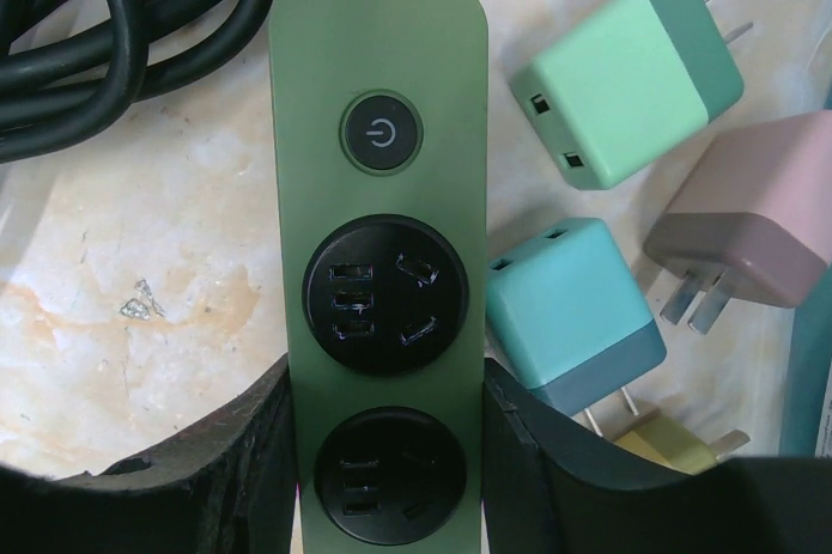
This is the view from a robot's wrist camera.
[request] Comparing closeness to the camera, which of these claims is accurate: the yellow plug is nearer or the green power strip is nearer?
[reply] The green power strip is nearer.
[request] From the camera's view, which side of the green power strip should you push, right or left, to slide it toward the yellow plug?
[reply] Left.
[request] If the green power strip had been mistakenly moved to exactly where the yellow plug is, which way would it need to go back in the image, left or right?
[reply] Left.
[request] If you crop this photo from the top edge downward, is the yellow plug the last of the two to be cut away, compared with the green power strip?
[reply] Yes.
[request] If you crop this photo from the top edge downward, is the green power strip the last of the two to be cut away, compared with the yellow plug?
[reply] No.
